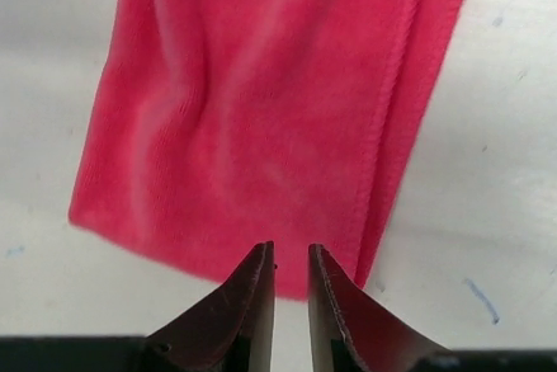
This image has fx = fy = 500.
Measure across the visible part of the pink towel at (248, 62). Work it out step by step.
True size ≈ 13.8 cm
Endpoints: (113, 38), (428, 96)
Apparent size = √((428 − 113)² + (96 − 38)²) = 320 px
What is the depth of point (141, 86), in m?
0.22
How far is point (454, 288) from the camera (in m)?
0.22
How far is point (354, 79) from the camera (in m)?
0.20
